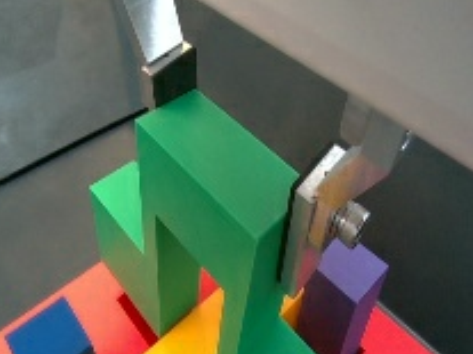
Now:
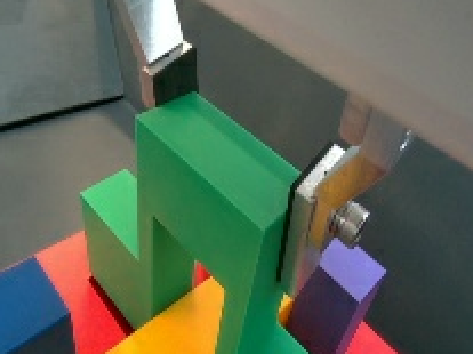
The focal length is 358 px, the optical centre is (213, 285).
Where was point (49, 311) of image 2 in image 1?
[75, 344]
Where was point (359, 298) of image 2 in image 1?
[357, 298]
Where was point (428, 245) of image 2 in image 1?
[453, 222]
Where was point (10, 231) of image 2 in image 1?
[55, 256]
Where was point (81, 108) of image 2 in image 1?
[112, 126]
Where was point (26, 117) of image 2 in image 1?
[64, 145]
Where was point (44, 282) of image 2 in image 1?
[69, 318]
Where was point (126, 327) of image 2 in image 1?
[152, 339]
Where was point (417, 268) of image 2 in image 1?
[443, 246]
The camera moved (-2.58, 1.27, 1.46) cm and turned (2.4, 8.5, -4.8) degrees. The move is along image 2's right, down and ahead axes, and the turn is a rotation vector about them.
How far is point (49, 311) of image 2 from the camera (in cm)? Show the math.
Match in image 1: (75, 344)
Lens distortion: small, but non-square pixels can throw off triangulation
Depth ≈ 13.2 cm
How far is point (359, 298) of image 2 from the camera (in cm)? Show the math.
Match in image 1: (357, 298)
Lens distortion: small
Without the rotation = (357, 298) rotated by (-2.4, -8.5, 4.8) degrees = (297, 321)
Shift in x = 297 − 359 = -62 px
Pixels from centre = 297 − 213 = 84 px
Depth = (focal length × move right − pixels from centre × move ahead) ÷ shift = (358 × (-2.58) − 84 × 1.46) ÷ (-62) = (-923.64 − 122.64) ÷ (-62) = -1046.28 ÷ (-62) = 16.9 cm
